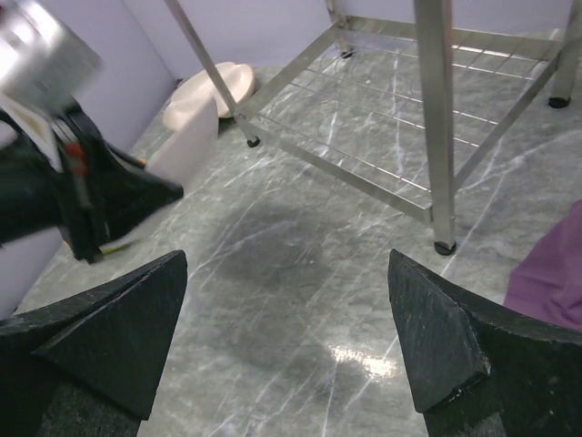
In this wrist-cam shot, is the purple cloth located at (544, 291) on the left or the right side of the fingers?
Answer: right
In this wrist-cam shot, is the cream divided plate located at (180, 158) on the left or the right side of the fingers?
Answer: left
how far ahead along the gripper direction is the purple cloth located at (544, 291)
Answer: 7.9 centimetres
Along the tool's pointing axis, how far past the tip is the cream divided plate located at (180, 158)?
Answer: 15.6 centimetres
